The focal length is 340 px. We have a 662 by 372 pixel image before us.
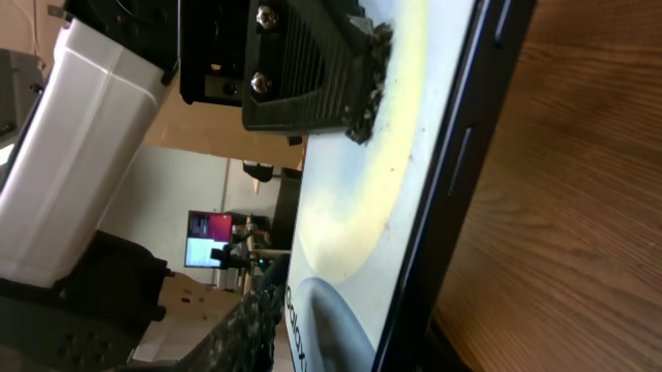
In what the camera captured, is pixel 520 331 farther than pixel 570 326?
Yes

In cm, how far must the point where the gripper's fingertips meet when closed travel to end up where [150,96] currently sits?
16.9

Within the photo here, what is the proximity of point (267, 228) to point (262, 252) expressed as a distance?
0.952 m

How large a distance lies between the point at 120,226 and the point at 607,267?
4.346 metres

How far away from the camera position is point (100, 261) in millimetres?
269

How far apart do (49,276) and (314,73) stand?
0.845 ft

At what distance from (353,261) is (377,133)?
0.092 ft

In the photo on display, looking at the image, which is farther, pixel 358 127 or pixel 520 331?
pixel 520 331

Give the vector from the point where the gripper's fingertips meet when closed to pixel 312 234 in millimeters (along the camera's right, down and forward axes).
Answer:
(-5, -19, 11)

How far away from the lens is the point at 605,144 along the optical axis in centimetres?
28.5

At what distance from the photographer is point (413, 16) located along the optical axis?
5.3cm

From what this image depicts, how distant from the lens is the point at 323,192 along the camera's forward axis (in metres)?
0.100

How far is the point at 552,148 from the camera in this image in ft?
1.089

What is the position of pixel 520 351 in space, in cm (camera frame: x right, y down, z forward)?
(19.5, 17.0, 33.6)

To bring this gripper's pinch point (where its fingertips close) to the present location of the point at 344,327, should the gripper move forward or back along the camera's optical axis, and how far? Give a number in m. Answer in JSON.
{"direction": "back", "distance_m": 0.019}

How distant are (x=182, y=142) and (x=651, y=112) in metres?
0.825

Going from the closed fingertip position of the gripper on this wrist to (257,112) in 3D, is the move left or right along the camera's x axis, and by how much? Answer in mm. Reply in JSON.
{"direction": "left", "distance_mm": 25}

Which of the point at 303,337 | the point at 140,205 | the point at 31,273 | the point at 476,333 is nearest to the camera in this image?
the point at 303,337

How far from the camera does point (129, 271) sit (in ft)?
0.910

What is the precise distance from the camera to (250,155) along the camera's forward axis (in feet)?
2.827

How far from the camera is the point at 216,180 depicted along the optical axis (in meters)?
3.922

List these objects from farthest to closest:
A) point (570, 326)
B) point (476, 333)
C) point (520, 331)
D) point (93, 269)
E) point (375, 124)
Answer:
point (476, 333) → point (520, 331) → point (570, 326) → point (93, 269) → point (375, 124)

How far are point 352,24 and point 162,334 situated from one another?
293 millimetres

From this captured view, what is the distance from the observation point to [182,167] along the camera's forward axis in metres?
3.875

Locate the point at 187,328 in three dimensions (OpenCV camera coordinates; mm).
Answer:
(-119, 122, 282)

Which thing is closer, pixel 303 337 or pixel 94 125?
pixel 303 337

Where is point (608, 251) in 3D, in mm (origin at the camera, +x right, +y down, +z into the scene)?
(230, 55, 273)
